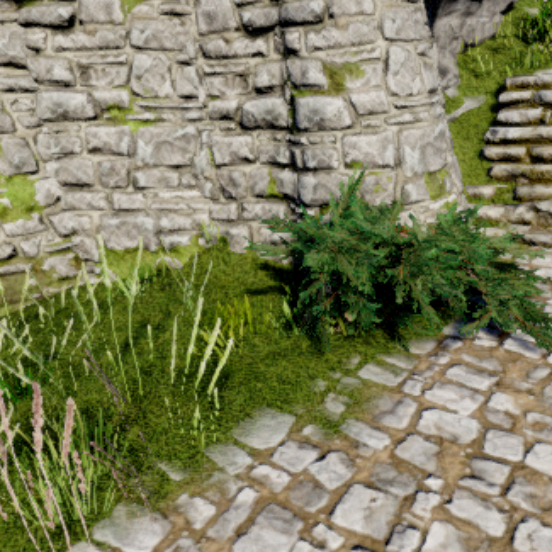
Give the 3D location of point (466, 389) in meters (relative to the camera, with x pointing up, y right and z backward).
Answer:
(-0.89, 1.48, -4.02)

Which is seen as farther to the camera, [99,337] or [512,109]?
[512,109]

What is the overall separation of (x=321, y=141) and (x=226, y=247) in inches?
73.3

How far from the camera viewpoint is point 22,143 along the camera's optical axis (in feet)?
22.2

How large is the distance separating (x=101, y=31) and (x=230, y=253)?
2.84 m

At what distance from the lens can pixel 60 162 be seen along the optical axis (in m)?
6.92

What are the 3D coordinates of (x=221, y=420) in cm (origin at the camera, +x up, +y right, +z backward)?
(-107, -38, -399)

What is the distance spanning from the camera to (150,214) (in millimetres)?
6894

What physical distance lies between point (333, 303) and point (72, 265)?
3799 millimetres

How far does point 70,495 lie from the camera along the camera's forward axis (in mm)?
3488

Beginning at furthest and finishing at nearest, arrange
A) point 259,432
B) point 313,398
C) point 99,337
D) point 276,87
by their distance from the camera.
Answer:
point 276,87
point 99,337
point 313,398
point 259,432

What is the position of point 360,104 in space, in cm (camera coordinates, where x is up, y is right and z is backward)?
(169, 87, -544)

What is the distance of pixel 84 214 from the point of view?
23.0ft

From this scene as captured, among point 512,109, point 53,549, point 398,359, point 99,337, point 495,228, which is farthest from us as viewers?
point 512,109

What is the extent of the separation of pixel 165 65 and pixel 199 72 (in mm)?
390

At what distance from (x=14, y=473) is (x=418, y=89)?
16.0 feet

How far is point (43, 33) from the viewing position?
21.9ft

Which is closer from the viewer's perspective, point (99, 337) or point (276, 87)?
point (99, 337)

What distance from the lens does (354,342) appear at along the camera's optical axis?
4808mm

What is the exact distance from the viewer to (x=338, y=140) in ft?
18.3

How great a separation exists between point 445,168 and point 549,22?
17.2 feet

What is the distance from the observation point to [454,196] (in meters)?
5.79

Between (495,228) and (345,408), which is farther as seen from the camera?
(495,228)
